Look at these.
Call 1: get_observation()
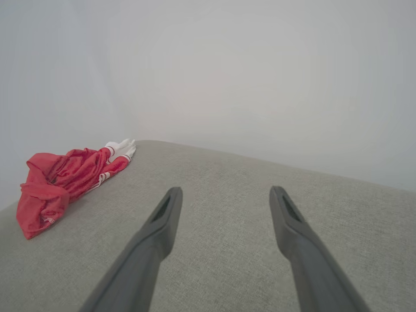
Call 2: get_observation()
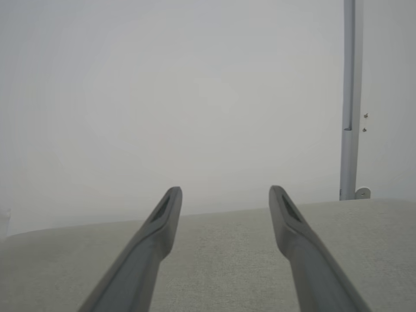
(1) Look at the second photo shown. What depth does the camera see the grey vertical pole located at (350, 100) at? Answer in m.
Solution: 0.540
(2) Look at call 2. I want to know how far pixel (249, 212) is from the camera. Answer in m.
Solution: 0.456
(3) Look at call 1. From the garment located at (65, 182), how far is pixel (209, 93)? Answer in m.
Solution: 0.392
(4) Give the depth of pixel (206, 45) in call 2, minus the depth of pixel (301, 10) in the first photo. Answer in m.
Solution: 0.119
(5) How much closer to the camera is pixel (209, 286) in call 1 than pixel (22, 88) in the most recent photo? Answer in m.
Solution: 0.374
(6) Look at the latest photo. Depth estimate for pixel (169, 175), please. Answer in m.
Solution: 0.621
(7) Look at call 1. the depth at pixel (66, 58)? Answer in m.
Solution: 0.806
